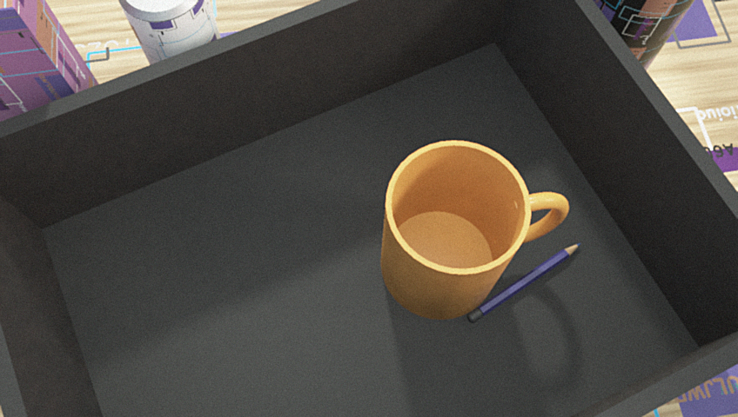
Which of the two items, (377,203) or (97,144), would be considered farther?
(377,203)

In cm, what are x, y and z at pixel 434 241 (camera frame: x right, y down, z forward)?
(4.7, 2.3, 48.9)

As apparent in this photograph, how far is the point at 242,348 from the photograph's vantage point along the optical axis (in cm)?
46.2

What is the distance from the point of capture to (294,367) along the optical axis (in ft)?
1.50

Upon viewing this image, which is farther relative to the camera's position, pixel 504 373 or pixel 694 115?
pixel 694 115

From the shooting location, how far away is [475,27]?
526mm

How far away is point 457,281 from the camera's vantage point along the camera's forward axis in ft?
1.26

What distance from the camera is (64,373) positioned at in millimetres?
410

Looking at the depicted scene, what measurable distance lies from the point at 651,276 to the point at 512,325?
108 mm

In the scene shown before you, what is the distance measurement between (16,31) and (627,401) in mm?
378

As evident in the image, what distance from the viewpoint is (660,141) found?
412mm

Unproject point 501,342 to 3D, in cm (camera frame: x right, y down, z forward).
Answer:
(9.1, 9.2, 46.6)

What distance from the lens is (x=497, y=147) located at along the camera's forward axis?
0.52m

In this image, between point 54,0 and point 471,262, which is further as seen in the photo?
point 54,0

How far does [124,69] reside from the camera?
1.804 ft

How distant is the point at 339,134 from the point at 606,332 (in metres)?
0.24

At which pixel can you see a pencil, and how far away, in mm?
(520, 284), 475 mm

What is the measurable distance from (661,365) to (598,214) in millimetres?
114
